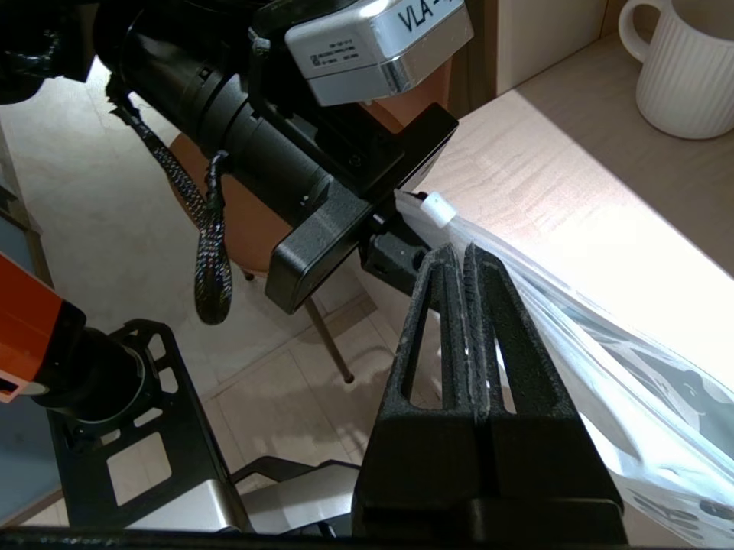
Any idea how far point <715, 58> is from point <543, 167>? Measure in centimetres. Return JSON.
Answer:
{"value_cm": 14.0}
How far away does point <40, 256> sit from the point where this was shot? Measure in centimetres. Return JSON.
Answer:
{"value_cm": 163.9}
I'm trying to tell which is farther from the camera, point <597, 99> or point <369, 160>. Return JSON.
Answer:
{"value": "point <597, 99>"}
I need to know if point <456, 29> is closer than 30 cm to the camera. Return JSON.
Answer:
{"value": true}
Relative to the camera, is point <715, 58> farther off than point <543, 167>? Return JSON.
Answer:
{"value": false}
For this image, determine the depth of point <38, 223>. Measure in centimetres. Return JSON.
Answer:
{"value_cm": 174.6}
